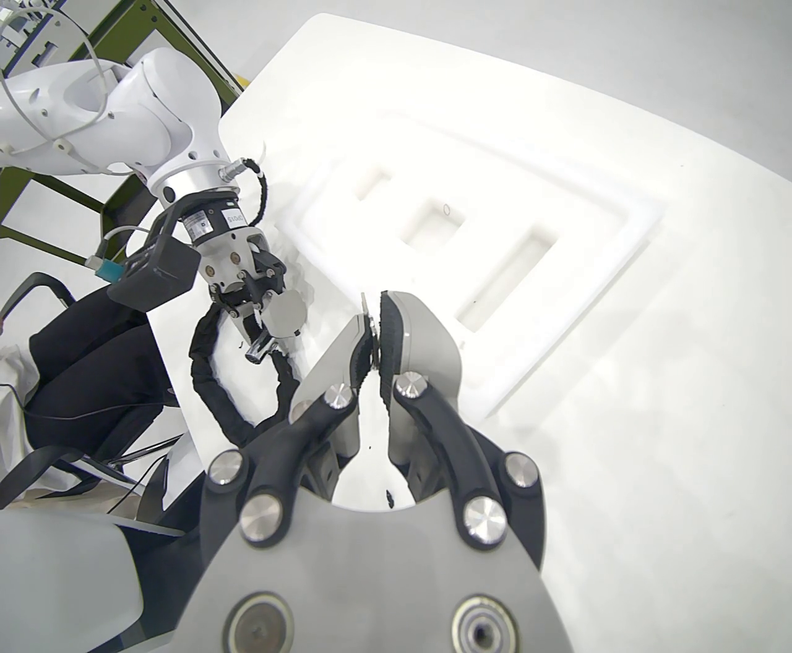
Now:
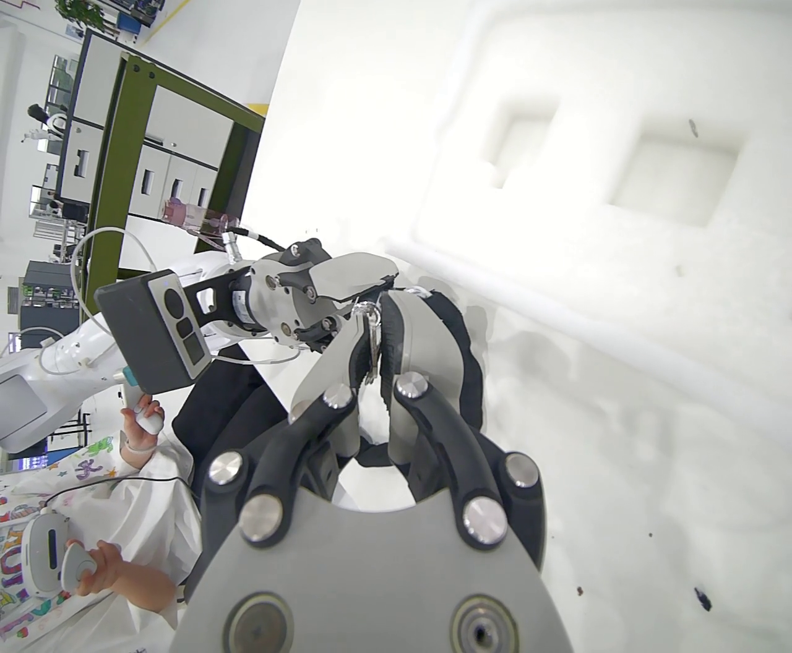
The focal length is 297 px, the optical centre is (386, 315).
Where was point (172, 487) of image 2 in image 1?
[5, 395]
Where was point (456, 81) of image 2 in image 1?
[359, 138]
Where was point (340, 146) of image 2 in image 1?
[283, 146]
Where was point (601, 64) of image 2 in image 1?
[427, 161]
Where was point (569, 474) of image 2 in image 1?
hidden
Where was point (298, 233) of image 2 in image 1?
hidden
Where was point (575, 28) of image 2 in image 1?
[424, 137]
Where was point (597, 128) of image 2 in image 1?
[412, 195]
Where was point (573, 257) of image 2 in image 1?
[375, 260]
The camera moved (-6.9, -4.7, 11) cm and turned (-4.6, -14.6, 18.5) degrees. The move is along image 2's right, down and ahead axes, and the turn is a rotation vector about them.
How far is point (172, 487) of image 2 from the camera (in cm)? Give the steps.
Same point in image 1: (5, 395)
Lens distortion: too large to triangulate
Depth by eye ~ 64.9 cm
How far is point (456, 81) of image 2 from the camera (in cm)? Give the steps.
Same point in image 1: (359, 138)
Lens distortion: too large to triangulate
Depth by eye ~ 21.1 cm
